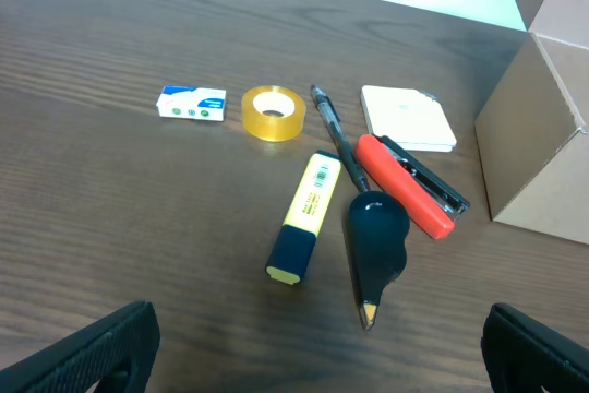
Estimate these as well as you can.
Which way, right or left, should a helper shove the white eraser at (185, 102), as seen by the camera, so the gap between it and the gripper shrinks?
right

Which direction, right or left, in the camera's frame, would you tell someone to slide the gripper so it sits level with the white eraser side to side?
left

